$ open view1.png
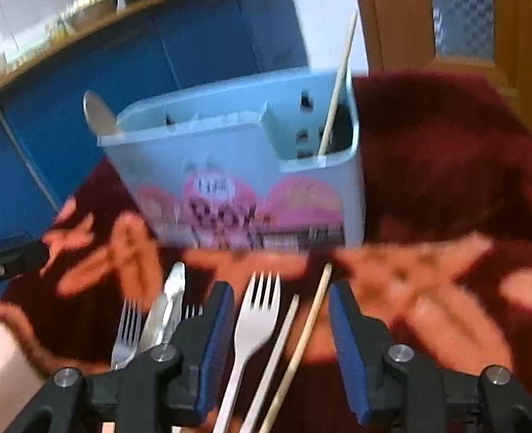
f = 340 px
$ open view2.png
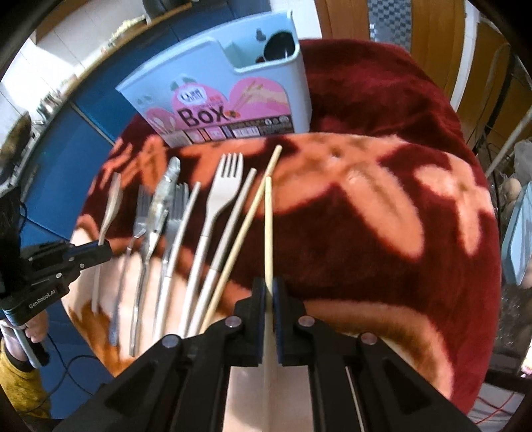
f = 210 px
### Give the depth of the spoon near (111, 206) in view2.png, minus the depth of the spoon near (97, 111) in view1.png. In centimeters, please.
-6.8 cm.

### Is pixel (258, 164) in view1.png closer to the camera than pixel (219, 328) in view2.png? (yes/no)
No.

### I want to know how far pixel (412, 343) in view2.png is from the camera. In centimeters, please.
About 8.9 cm.

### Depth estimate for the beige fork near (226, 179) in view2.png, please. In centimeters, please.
About 17.2 cm.

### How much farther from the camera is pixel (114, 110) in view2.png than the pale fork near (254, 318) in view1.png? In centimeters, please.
24.2 cm.

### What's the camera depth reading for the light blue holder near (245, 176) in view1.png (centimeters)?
About 21.2 cm.

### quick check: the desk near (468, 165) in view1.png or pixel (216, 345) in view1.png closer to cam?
Pixel (216, 345) in view1.png.

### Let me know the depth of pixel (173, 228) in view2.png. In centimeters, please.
About 17.0 cm.

